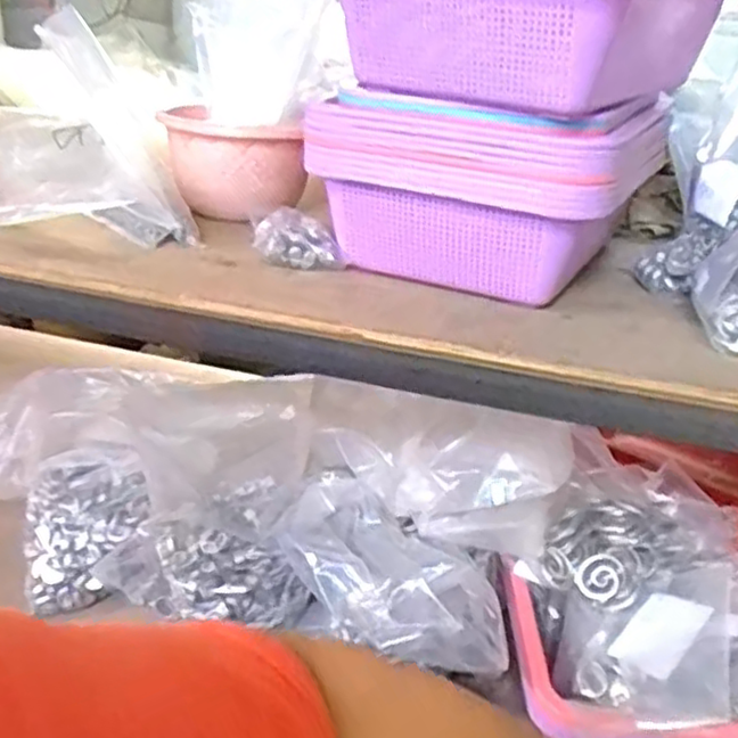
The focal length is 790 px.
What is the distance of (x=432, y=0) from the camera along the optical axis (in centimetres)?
48.1

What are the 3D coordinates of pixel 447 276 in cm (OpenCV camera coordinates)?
(5.8, -6.9, 58.6)

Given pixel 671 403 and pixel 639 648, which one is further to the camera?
pixel 639 648

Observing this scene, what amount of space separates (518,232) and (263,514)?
346 mm

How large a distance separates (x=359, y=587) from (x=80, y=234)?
382mm

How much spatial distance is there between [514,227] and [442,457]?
235 millimetres

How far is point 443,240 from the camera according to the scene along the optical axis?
56.2 cm

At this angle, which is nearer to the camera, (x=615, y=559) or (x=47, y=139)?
(x=615, y=559)

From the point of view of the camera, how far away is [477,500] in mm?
675

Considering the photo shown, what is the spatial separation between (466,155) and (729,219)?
20.1 centimetres

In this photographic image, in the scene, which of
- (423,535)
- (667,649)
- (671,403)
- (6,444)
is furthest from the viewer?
(6,444)

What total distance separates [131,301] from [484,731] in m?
0.40

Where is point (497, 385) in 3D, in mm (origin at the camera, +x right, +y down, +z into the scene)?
(79, 10, 486)

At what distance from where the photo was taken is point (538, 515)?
669mm

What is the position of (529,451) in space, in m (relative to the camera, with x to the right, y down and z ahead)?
(0.134, 0.069, 0.661)

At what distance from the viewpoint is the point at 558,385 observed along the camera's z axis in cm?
47.4

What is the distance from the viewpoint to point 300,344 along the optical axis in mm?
526

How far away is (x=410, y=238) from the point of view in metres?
0.57

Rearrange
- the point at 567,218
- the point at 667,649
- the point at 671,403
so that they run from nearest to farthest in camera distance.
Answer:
1. the point at 671,403
2. the point at 567,218
3. the point at 667,649

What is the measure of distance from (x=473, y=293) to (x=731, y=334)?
17.7 cm

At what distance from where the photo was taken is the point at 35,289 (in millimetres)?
593

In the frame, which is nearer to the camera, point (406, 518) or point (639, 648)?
point (639, 648)

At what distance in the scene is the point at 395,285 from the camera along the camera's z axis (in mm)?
611
